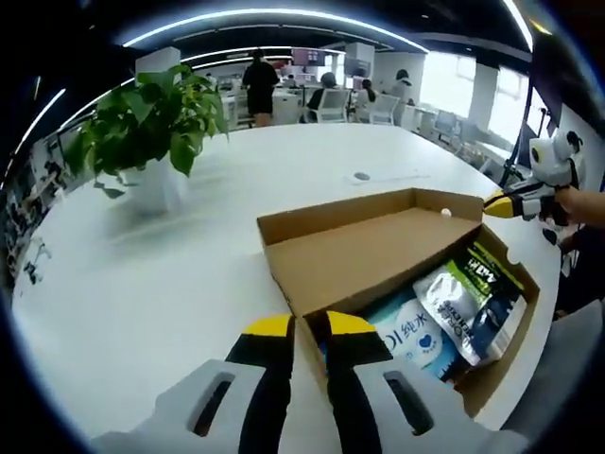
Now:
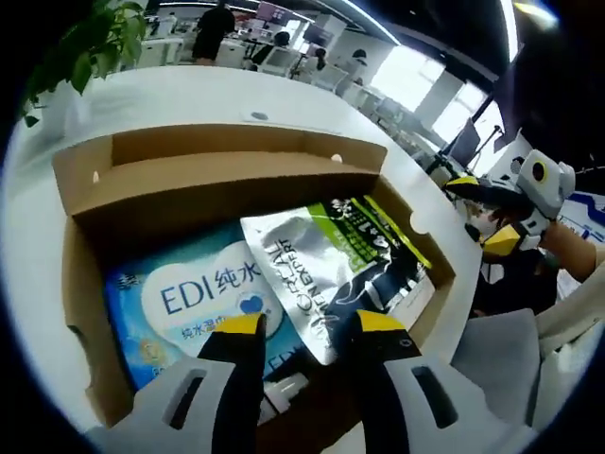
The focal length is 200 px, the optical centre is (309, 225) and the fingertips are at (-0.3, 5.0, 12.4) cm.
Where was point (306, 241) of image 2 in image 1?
[451, 291]
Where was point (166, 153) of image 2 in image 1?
[312, 231]
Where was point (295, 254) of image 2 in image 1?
[448, 302]
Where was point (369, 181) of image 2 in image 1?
[476, 231]
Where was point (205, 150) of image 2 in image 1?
[345, 223]
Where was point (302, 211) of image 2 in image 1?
[444, 270]
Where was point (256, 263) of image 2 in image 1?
[425, 313]
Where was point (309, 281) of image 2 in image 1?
[458, 317]
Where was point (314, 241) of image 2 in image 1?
[455, 290]
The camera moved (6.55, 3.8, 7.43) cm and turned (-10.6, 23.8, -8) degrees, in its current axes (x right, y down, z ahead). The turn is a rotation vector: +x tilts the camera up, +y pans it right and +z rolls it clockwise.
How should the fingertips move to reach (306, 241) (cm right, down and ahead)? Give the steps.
Match in image 1: (451, 291)
Lens distortion: too large to triangulate
Estimated depth: about 15.6 cm
Right of the camera = (x - centre x) * depth / focal length = (306 - 309) * 15.6 / 200 = -0.2 cm
Down from the camera = (y - centre y) * depth / focal length = (241 - 225) * 15.6 / 200 = 1.2 cm
Offset = (right, down, depth) - fingertips = (-0.2, 1.2, 15.6) - (-0.3, 5.0, 12.4) = (0.1, -3.8, 3.2) cm
If I closed now, would that point be between the fingertips? no
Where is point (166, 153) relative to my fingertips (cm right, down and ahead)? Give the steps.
Match in image 1: (312, 231)
Lens distortion: too large to triangulate
Estimated depth: about 18.8 cm
Right of the camera: about -17.6 cm
Down from the camera: about -8.8 cm
Offset = (right, down, depth) - fingertips = (-17.6, -8.8, 18.8) - (-0.3, 5.0, 12.4) = (-17.3, -13.8, 6.4) cm
If I closed now, would that point be between the fingertips? no
